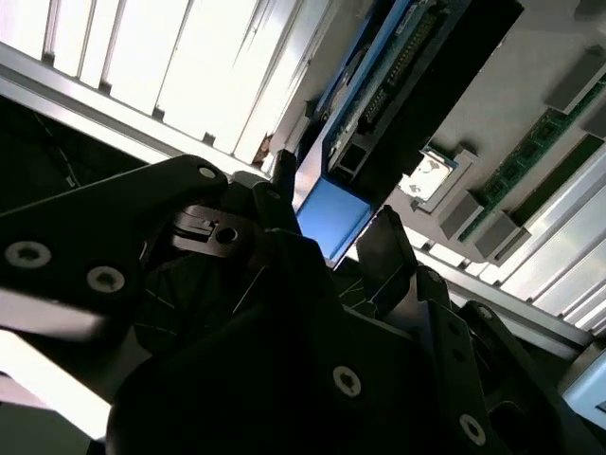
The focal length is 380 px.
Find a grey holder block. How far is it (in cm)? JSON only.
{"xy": [464, 212], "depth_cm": 27.6}
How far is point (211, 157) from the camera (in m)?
0.287
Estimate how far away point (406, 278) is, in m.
0.124
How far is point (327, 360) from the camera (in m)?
0.066
